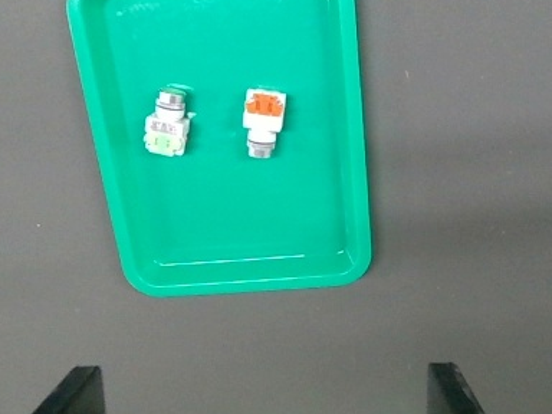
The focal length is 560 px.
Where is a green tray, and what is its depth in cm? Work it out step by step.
Position in the image: (214, 220)
Edge pixels: (94, 141), (361, 110)
Size in the image = sqrt((361 - 94)**2 + (141 - 110)**2) = 269 px
True size ~ 26.3 cm
Distance = focal length * true size / size in the image = 560 * 26.3 / 269 = 54.8 cm
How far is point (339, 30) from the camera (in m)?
0.508
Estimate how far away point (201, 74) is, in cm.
55.0
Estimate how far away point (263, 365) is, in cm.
65.3
